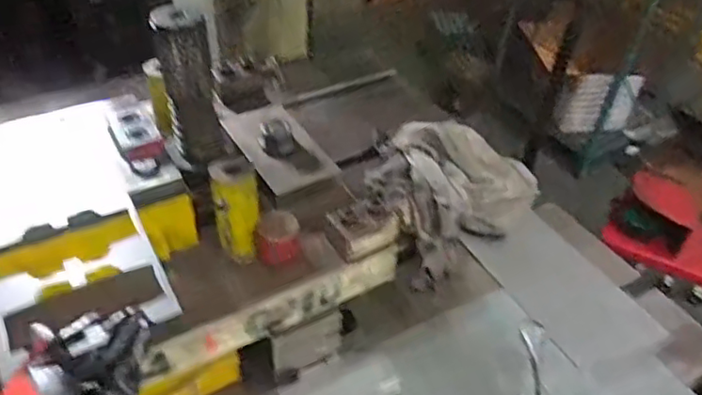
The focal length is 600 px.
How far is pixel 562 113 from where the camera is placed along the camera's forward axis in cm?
251.1

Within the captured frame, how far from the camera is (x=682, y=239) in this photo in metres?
1.110

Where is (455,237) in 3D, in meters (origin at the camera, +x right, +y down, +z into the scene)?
(0.138, 0.053, 0.790)

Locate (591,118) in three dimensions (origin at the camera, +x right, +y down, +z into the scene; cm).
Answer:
(96.5, -31.9, 240.9)

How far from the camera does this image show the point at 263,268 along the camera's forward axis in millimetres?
575

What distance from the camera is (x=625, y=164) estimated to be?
258.7 centimetres

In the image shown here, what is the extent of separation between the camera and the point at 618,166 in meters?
2.554

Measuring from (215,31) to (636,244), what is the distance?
0.897 metres

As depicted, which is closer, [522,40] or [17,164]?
[17,164]

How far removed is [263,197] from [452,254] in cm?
26.9

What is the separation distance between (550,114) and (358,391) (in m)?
2.185

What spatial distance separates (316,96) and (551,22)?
172.6 centimetres

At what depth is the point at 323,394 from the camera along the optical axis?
0.614 metres

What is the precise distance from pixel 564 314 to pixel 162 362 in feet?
1.492

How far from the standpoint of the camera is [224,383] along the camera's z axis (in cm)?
60.6

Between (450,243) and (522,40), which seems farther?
(522,40)

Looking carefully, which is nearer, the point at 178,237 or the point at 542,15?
the point at 178,237

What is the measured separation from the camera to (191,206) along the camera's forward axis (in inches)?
22.50

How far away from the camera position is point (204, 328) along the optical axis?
0.531 metres

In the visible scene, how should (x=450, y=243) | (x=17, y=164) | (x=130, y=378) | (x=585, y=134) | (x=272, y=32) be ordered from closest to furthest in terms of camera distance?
(x=130, y=378), (x=17, y=164), (x=450, y=243), (x=272, y=32), (x=585, y=134)

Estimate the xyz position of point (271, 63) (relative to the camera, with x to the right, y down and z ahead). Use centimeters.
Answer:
(-10.7, -18.1, 81.2)

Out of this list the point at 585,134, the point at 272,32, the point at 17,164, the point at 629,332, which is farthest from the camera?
the point at 585,134

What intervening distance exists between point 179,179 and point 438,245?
0.364 meters
